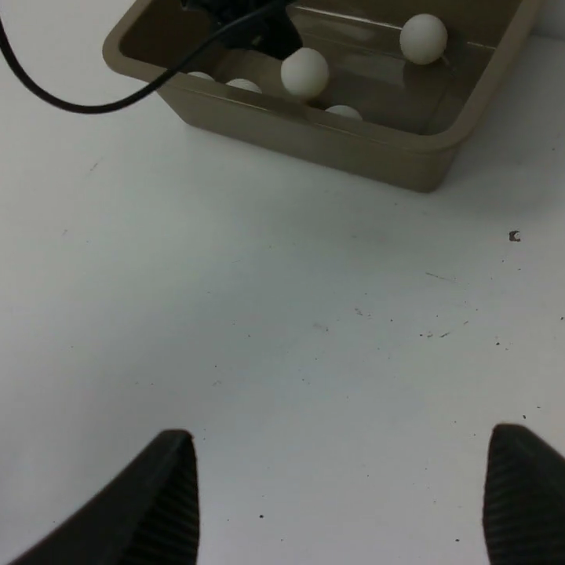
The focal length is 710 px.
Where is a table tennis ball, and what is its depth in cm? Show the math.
Position in the image: (423, 32)
Endpoints: (399, 39), (446, 39)
Apparent size = 446 − 399 = 47 px
True size ≈ 3.9 cm
Depth = focal length × true size / apparent size = 710 × 3.9 / 47 = 58.9 cm
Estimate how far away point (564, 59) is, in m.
0.600
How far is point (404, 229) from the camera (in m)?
0.538
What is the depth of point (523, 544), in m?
0.099
